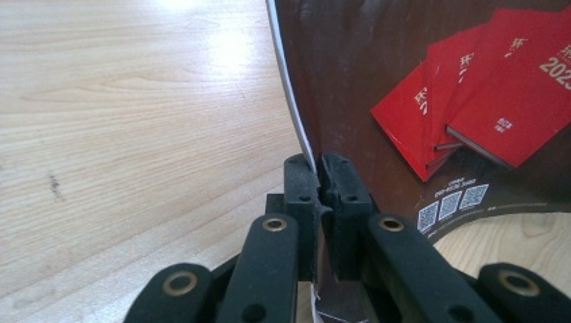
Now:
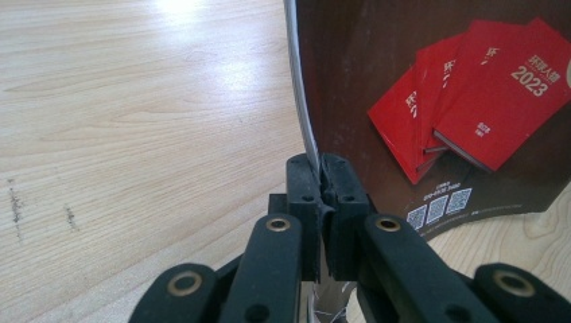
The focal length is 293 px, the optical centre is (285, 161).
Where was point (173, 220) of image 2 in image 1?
[168, 195]
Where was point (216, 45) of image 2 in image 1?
[219, 14]
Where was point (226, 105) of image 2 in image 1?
[229, 79]
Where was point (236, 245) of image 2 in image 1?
[235, 226]
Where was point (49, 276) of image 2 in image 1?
[28, 248]
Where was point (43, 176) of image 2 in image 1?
[24, 139]
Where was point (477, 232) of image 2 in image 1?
[478, 227]
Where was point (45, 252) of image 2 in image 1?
[24, 222]
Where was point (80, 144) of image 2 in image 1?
[67, 107]
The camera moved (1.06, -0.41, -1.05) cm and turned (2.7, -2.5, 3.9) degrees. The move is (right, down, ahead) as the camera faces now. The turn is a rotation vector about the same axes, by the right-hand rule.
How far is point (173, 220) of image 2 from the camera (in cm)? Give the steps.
Same point in image 1: (168, 195)
Lens distortion: small
With the camera's turn undone = (168, 195) rotated by (-2.7, 2.5, -3.9) degrees = (185, 216)
Disparity in x = 185 - 173 = 12 px
Pixels from centre = 185 - 285 = -100 px
Depth = (focal length · move right - pixels from centre · move ahead) / disparity = (293 · 1.06 - (-100) · (-1.05)) / 12 = (310.58 - 105) / 12 = 205.58 / 12 = 17.1 cm
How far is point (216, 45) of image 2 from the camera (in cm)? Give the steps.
Same point in image 1: (219, 14)
Lens distortion: small
With the camera's turn undone = (219, 14) rotated by (-2.7, 2.5, -3.9) degrees = (225, 36)
Disparity in x = 225 - 216 = 9 px, too small to triangulate
Depth by eye ≈ 28.8 cm
